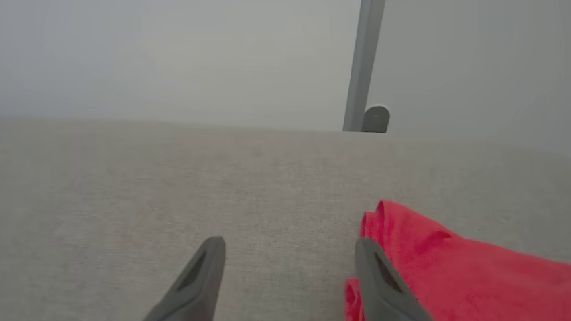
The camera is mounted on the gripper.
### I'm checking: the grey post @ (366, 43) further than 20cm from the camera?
Yep

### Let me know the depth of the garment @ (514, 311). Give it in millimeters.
174mm

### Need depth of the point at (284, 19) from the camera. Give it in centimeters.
43.7cm

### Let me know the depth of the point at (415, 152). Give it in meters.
0.321m

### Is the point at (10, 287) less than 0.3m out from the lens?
Yep

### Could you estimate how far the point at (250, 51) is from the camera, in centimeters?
46.6cm

